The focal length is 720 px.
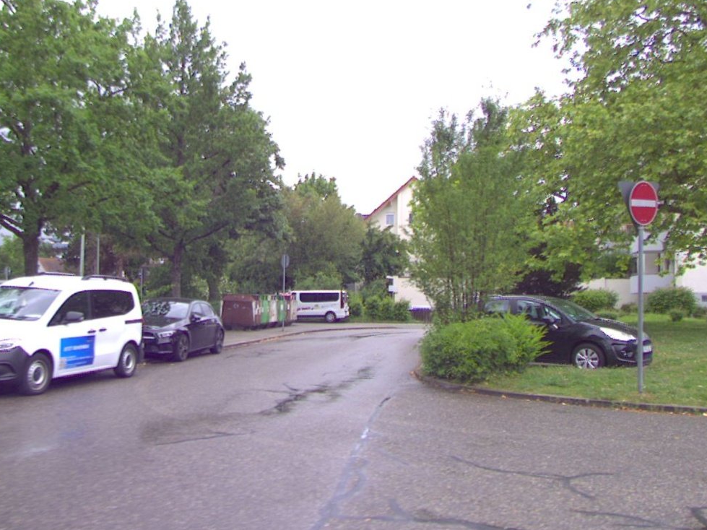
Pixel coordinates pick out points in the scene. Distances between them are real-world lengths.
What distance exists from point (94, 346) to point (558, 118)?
16208 millimetres

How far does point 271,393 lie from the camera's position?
416 inches

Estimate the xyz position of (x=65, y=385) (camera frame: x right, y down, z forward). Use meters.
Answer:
(-4.66, 1.88, 11.02)

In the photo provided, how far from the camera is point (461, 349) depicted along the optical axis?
40.2 ft

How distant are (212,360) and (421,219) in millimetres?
5628

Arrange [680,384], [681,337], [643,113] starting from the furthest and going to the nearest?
[681,337], [643,113], [680,384]

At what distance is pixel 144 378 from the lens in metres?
12.1

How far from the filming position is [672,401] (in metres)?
10.3

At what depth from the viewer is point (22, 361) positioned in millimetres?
9775

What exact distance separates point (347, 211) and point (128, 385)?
148 feet

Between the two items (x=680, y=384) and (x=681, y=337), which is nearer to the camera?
(x=680, y=384)

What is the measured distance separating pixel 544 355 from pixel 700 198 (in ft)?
26.7

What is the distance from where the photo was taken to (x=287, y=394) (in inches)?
422

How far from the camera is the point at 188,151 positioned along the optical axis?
28.8 m

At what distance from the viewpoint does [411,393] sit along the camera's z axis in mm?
11257

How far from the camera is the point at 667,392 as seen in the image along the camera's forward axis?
1084 centimetres

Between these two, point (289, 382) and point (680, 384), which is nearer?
point (680, 384)

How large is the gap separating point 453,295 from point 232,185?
15.6 m

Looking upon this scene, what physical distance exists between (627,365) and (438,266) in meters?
3.71

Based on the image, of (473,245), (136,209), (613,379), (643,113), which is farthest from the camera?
(136,209)

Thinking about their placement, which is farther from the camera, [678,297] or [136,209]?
[678,297]

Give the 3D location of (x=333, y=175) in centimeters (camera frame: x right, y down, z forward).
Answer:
(-187, -735, 6263)

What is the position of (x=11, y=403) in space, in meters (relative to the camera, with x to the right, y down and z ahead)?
(-4.56, 1.79, 8.93)
